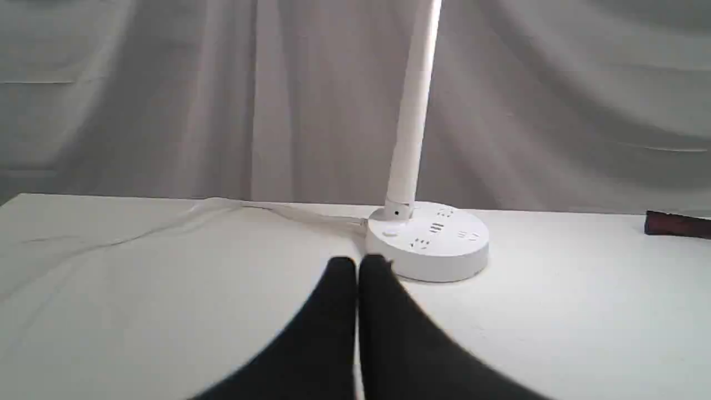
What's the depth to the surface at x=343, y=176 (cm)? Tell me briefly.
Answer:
From the lens, the surface at x=343, y=176 is about 146.8 cm away.
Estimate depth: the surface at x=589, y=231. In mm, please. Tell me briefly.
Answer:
In camera coordinates, the surface at x=589, y=231 has a depth of 670 mm.
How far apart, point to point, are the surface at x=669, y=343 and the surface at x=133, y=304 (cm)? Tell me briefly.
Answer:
A string stretched from the surface at x=669, y=343 to the surface at x=133, y=304 would measure 50.3 cm.
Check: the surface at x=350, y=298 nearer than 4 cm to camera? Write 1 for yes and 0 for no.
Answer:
0
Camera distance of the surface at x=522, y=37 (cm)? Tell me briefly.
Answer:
The distance between the lens and the surface at x=522, y=37 is 149.2 cm.
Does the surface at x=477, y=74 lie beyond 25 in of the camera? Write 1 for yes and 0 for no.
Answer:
1
